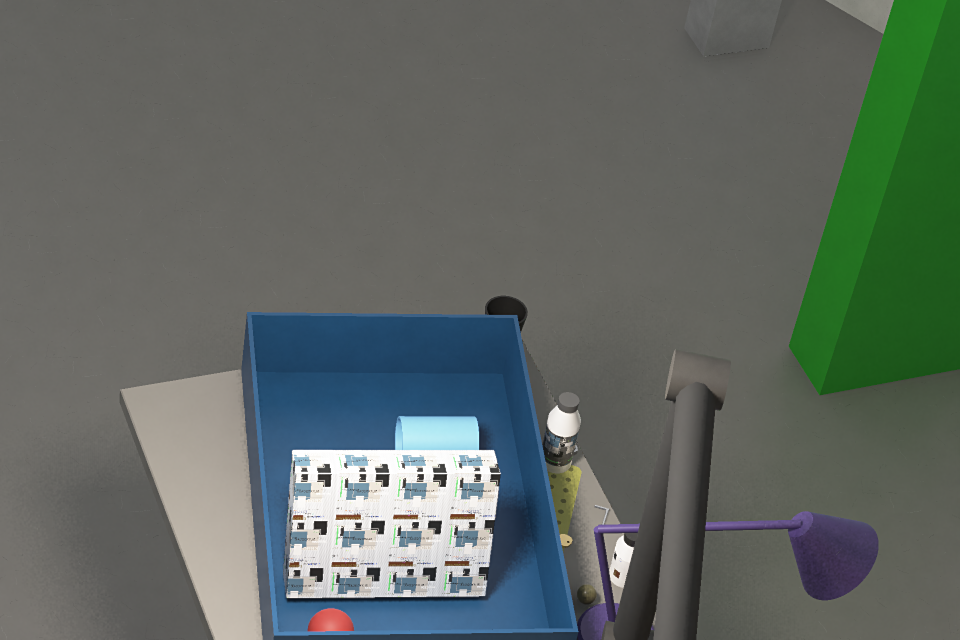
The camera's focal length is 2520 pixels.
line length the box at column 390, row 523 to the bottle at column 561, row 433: 0.35 m
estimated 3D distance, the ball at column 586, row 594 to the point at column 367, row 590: 0.30 m
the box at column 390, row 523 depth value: 3.37 m
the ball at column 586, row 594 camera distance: 3.48 m
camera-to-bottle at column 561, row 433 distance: 3.61 m
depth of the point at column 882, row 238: 4.69 m
